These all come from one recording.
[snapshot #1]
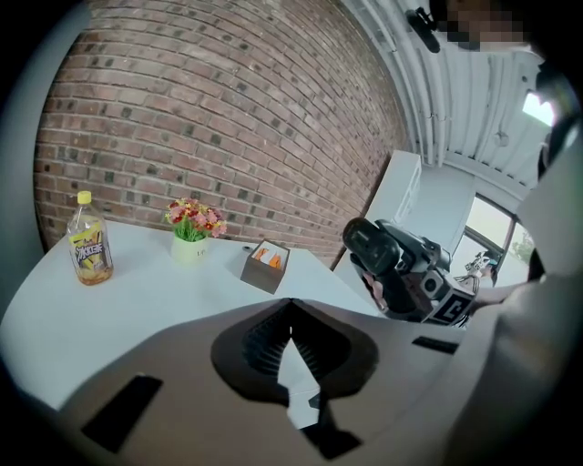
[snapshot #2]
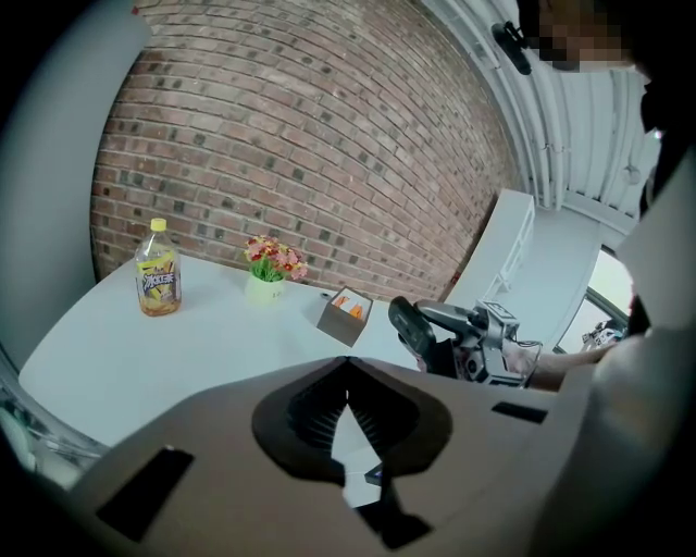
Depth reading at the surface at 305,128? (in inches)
17.5 inches
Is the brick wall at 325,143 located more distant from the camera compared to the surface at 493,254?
no
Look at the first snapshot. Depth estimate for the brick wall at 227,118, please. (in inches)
16.2 inches
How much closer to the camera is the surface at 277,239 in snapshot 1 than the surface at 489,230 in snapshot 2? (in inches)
7.4 inches
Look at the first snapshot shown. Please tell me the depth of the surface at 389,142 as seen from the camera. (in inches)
42.3 inches
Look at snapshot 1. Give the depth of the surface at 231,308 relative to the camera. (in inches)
12.5 inches
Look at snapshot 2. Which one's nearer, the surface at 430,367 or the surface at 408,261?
the surface at 430,367
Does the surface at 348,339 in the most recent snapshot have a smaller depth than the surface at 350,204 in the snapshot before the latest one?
yes
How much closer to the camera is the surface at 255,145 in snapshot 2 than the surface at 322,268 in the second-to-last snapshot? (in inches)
15.2 inches
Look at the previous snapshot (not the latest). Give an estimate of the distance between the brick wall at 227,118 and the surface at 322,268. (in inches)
34.6 inches
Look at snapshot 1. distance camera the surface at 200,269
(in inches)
15.2 inches
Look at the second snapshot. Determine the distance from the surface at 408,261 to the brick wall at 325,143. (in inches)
29.5 inches
